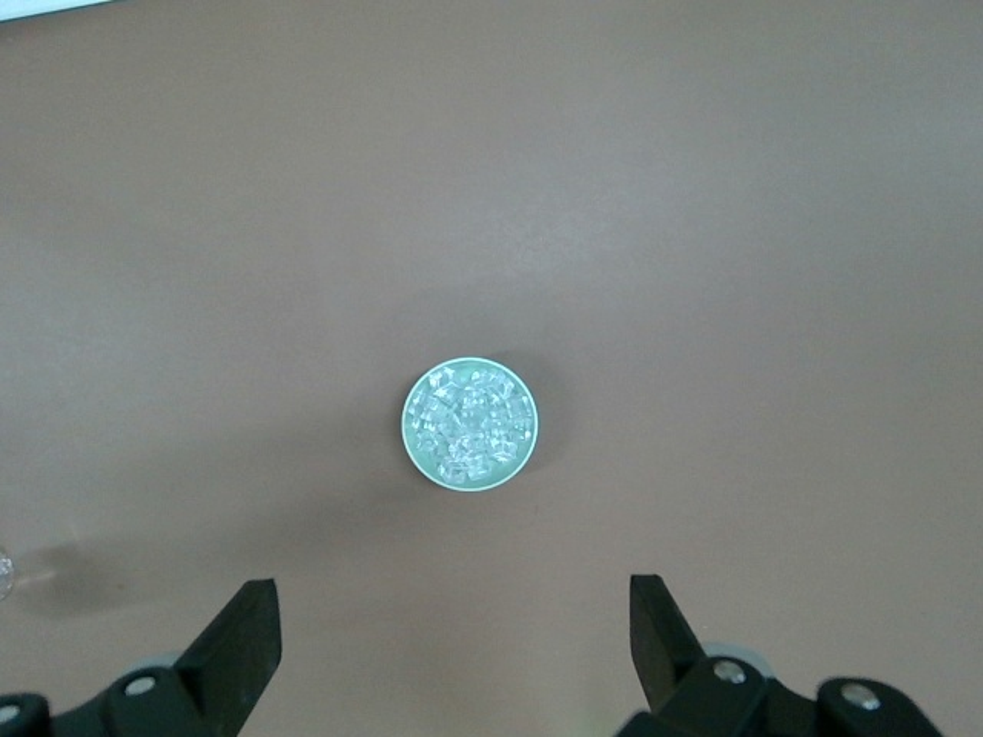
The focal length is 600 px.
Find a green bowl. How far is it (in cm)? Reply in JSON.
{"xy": [469, 410], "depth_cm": 60.4}
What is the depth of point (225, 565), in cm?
64.6
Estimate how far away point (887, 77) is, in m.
0.615
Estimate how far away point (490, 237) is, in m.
0.619
